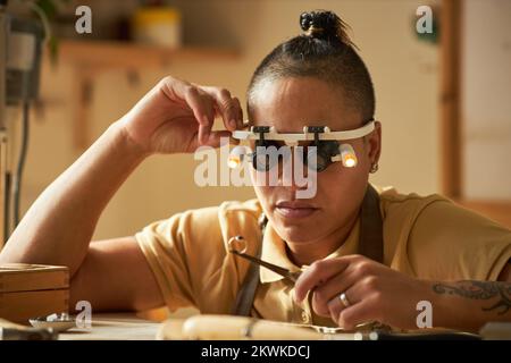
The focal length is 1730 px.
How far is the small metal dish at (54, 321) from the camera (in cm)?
176.7
